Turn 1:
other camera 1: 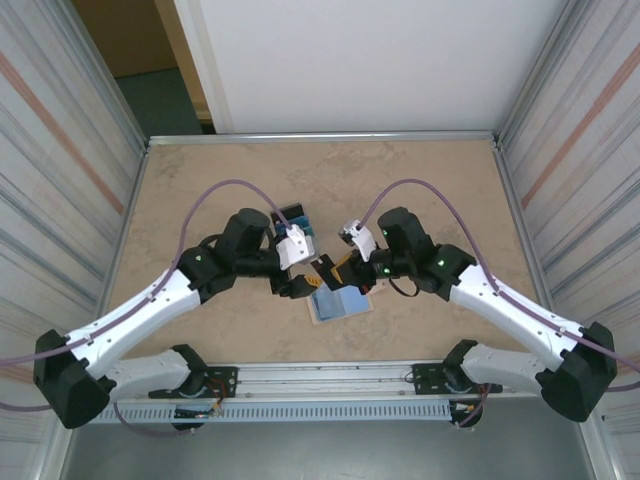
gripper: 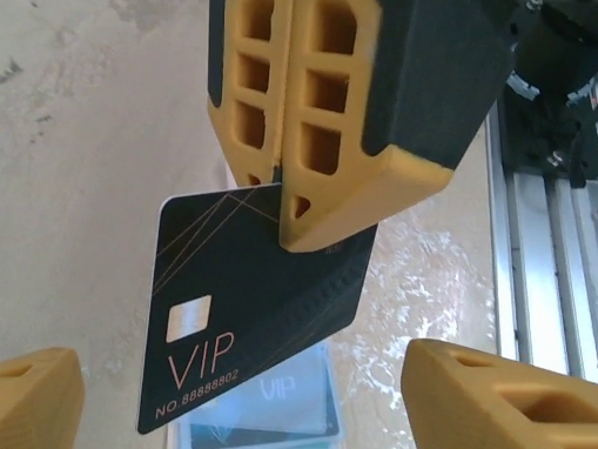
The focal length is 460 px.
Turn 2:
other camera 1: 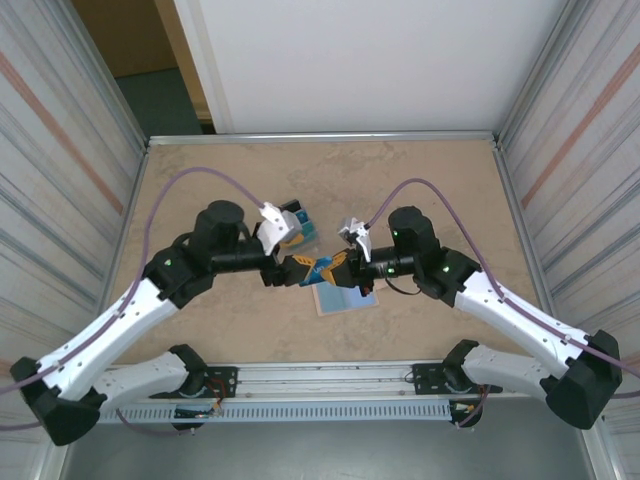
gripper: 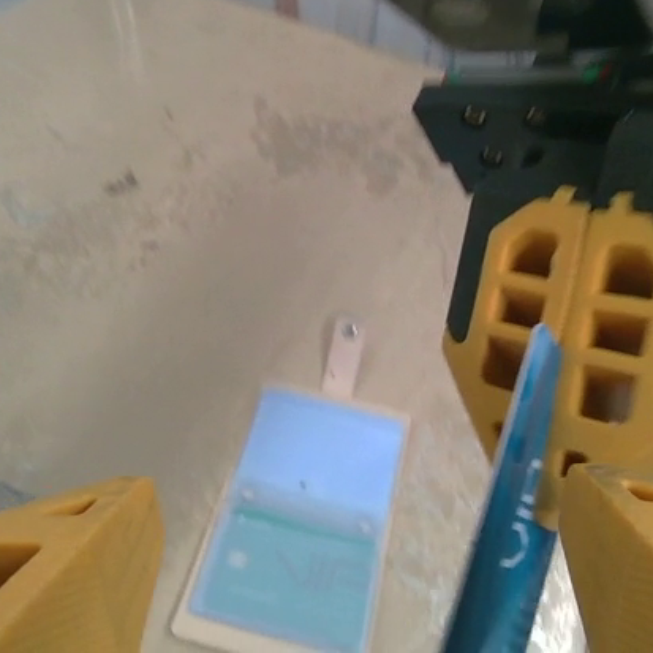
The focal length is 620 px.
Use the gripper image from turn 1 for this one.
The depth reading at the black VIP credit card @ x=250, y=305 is 110 millimetres.
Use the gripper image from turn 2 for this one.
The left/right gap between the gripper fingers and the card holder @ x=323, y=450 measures 19 millimetres left.
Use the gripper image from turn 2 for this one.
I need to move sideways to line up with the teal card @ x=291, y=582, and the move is 34 millimetres left.
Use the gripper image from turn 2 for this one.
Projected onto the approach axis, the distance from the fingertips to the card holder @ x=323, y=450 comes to 234 millimetres.
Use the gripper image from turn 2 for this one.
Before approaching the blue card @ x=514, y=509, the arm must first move 29 millimetres right and 17 millimetres down.
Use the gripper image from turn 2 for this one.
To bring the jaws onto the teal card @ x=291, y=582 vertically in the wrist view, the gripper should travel 235 millimetres down.
